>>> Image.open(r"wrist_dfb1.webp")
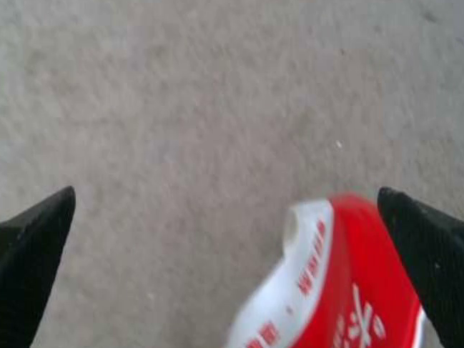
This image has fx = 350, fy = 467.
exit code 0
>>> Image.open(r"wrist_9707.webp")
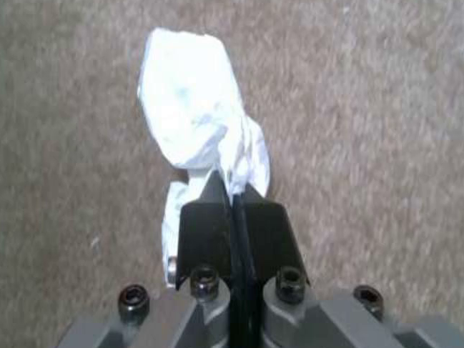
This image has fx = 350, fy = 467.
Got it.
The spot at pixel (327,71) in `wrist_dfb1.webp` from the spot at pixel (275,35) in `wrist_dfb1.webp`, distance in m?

0.054 meters

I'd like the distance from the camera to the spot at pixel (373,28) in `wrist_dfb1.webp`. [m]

0.346 meters

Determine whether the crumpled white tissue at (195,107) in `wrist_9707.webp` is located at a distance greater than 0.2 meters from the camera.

No

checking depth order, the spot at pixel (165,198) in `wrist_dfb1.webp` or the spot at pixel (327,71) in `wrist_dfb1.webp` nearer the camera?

The spot at pixel (165,198) in `wrist_dfb1.webp`

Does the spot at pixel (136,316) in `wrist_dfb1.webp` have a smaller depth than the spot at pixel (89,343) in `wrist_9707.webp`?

No

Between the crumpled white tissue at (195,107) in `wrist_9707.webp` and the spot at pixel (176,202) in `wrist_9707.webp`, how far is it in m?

0.032 meters

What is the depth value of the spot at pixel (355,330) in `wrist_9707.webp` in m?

0.074 meters

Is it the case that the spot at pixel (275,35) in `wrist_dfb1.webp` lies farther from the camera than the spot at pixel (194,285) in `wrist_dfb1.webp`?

Yes

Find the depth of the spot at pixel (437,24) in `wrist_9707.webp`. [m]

0.211 meters

